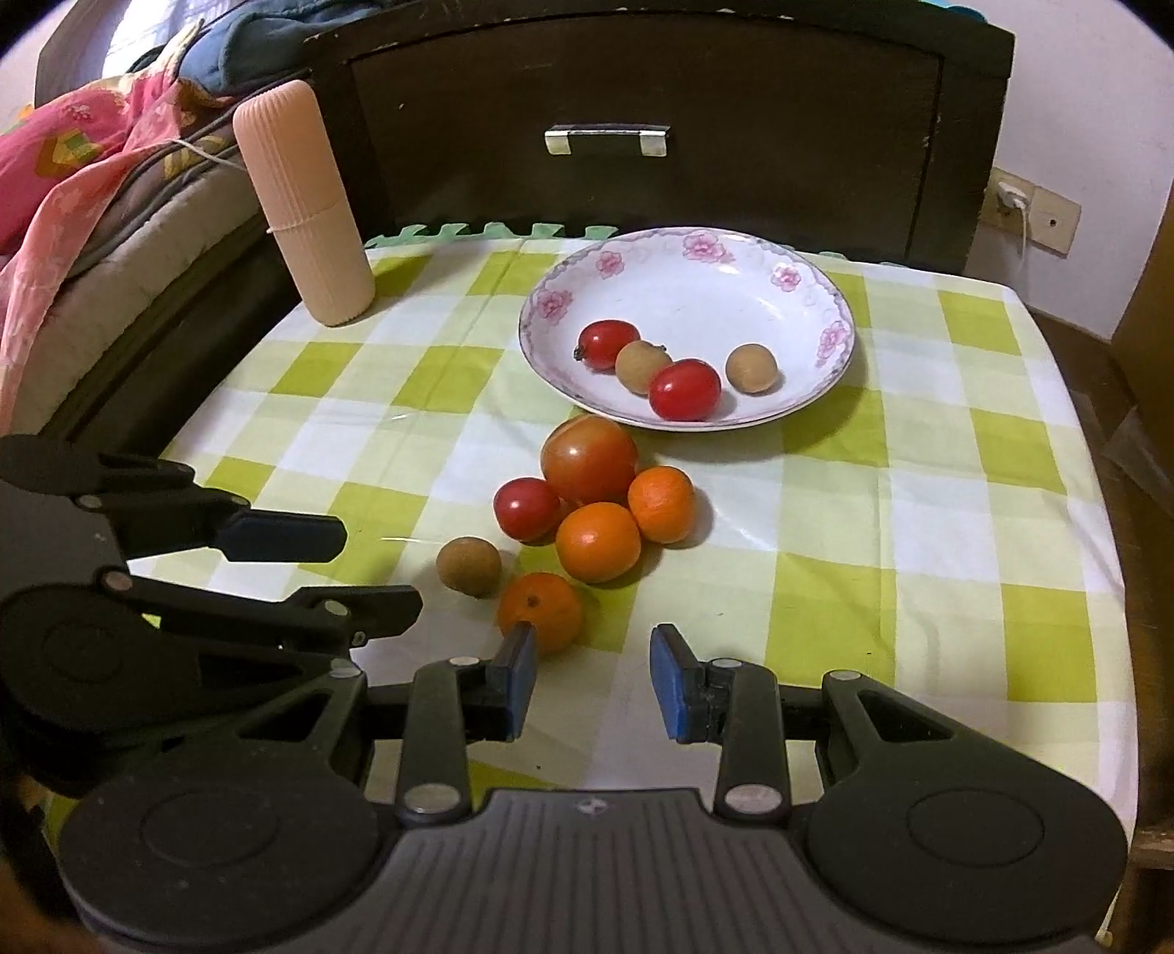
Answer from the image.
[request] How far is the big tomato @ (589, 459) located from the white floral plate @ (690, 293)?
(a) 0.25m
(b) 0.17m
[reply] (b)
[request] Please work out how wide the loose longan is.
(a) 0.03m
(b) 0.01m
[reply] (a)
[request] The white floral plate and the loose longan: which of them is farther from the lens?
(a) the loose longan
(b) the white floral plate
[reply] (b)
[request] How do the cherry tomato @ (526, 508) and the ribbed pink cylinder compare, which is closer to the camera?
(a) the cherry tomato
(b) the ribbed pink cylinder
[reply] (a)
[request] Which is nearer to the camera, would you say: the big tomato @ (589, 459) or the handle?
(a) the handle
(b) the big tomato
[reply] (b)
